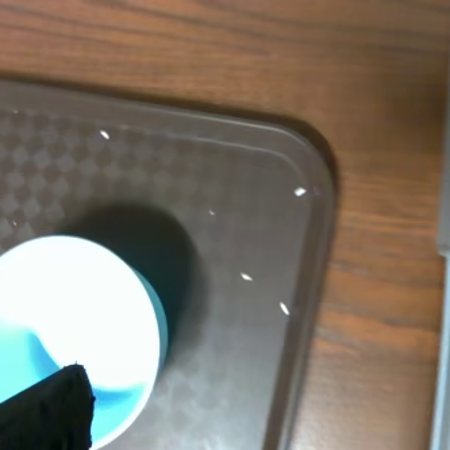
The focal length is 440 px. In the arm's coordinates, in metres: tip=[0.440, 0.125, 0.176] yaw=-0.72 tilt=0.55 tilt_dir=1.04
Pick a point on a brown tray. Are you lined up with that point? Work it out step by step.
Brown tray: pixel (192, 188)
Spot straight below the gripper: (314, 329)
Offset right in the picture ≈ -0.079 m
Offset up in the picture ≈ 0.090 m
Picture right, in the arm's axes = (cos(yaw), sin(yaw)) = (cos(-0.72), sin(-0.72)) = (0.752, -0.659)
Picture up, in the arm's axes = (-sin(yaw), cos(yaw)) = (0.659, 0.752)
Move = offset right × picture right + offset up × picture up = -0.079 × (0.752, -0.659) + 0.090 × (0.659, 0.752) = (0.000, 0.120) m
Target = tip + move = (0.440, 0.125) + (0.000, 0.120) = (0.440, 0.245) m
Distance to move = √(0.000² + 0.120²) = 0.120 m
Lined up (within 0.02 m)? 0.120 ≥ 0.02, so no
